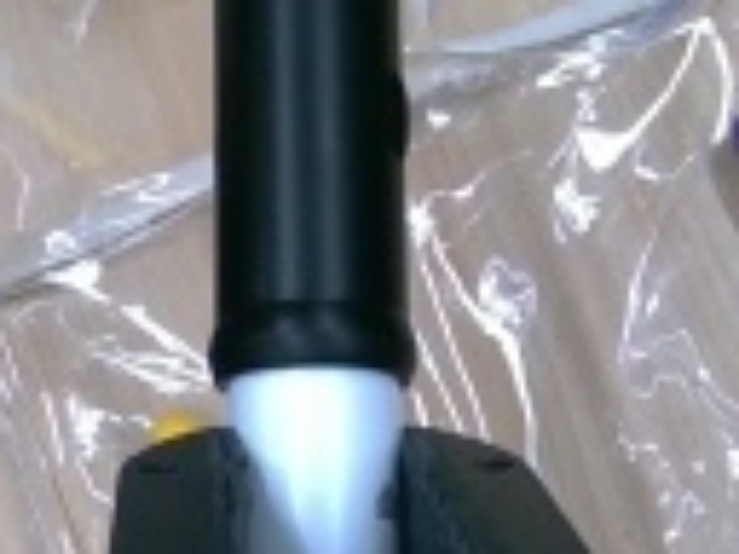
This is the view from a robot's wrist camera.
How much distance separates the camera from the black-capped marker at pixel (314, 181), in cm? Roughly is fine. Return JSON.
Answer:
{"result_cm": 11}
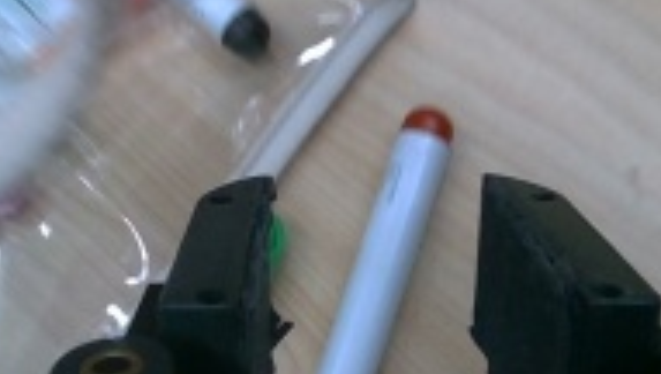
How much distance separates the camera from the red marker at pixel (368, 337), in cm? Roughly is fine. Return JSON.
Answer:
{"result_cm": 19}
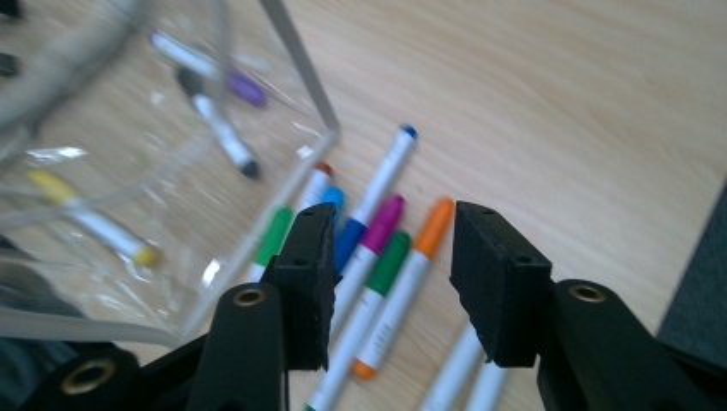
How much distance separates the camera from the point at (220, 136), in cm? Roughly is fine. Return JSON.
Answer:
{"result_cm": 32}
